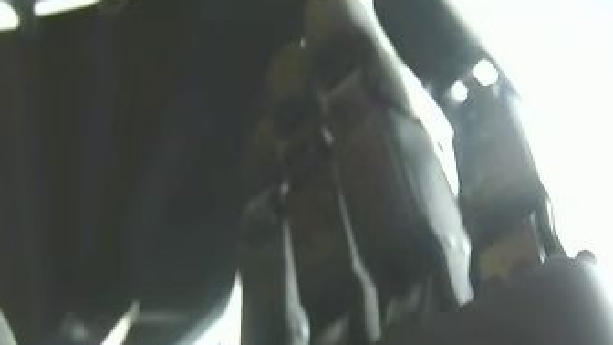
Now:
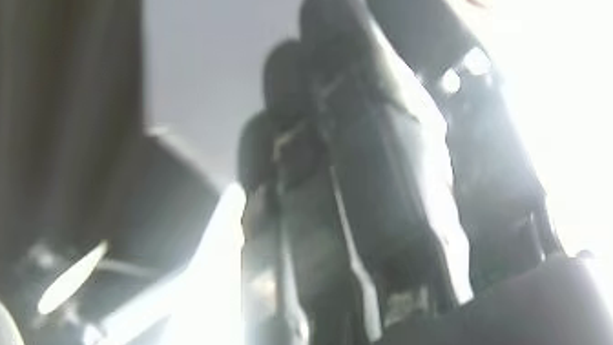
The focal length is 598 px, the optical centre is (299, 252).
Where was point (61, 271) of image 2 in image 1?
[97, 339]
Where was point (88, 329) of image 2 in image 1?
out of view
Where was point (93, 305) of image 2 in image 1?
out of view
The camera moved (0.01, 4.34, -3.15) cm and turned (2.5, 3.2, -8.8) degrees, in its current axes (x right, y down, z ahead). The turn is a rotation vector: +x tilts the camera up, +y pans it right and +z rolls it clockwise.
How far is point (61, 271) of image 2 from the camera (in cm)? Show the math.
In image 1: (97, 339)
Lens distortion: small
With the camera's turn undone = (97, 339) rotated by (-2.5, -3.2, 8.8) degrees = (44, 332)
Parallax in y = 332 - 271 = 61 px
Pixels from centre = 332 - 252 = 80 px
Depth = (focal length * move down - pixels from centre * move ahead) / parallax = (598 * 4.34 - 80 * (-3.15)) / 61 = (2595.32 - (-252)) / 61 = 2847.32 / 61 = 46.7 cm
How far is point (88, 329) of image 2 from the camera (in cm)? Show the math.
In image 1: out of view, so can't triangulate
Depth ≈ 51.3 cm
